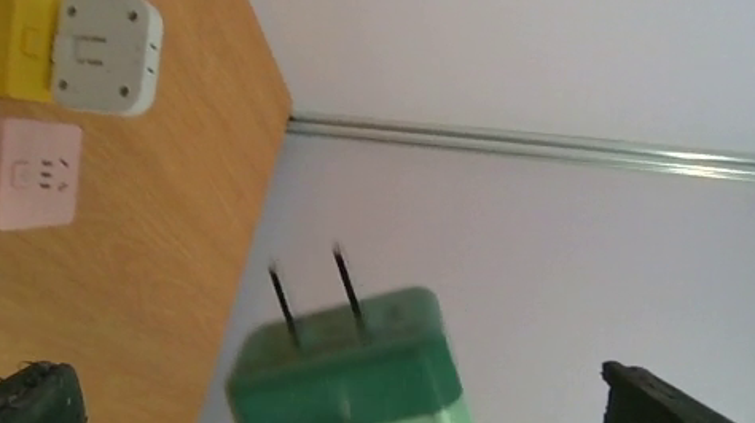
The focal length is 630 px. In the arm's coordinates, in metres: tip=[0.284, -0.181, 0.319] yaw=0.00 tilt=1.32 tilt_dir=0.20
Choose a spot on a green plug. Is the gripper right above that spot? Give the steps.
Green plug: pixel (325, 382)
Going straight down, the gripper lands: left of the image
Error right in the image ≈ 0.008 m
Error up in the image ≈ -0.002 m
Image right, in the arm's axes = (cos(yaw), sin(yaw)) = (cos(0.00), sin(0.00)) = (1.000, 0.000)
Image up, in the arm's axes = (-sin(yaw), cos(yaw)) = (0.000, 1.000)
Move = error right · image right + error up · image up = 0.008 · (1.000, 0.000) + (-0.002) · (0.000, 1.000) = (0.008, -0.002) m
New position = tip + move = (0.284, -0.181) + (0.008, -0.002) = (0.292, -0.183) m
Length of the move = √(0.008² + (-0.002)²) = 0.008 m
Lined up (within 0.02 m)? 0.008 < 0.02, so yes
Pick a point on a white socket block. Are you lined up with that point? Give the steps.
White socket block: pixel (109, 34)
Going straight down, the gripper lands: left of the image
Error right in the image ≈ 0.213 m
Error up in the image ≈ 0.048 m
Image right, in the arm's axes = (cos(yaw), sin(yaw)) = (cos(0.00), sin(0.00)) = (1.000, 0.000)
Image up, in the arm's axes = (-sin(yaw), cos(yaw)) = (0.000, 1.000)
Move = error right · image right + error up · image up = 0.213 · (1.000, 0.000) + 0.048 · (0.000, 1.000) = (0.213, 0.048) m
New position = tip + move = (0.284, -0.181) + (0.213, 0.048) = (0.497, -0.133) m
Length of the move = √(0.213² + 0.048²) = 0.218 m
Lined up (within 0.02 m)? 0.218 ≥ 0.02, so no
